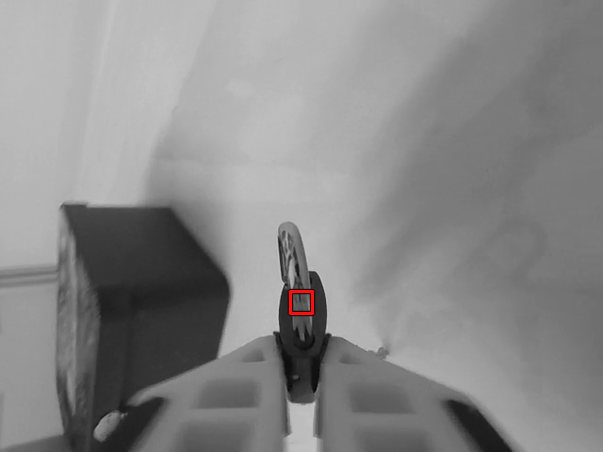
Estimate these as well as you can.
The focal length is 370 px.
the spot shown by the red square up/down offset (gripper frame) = 0.8 inches up.
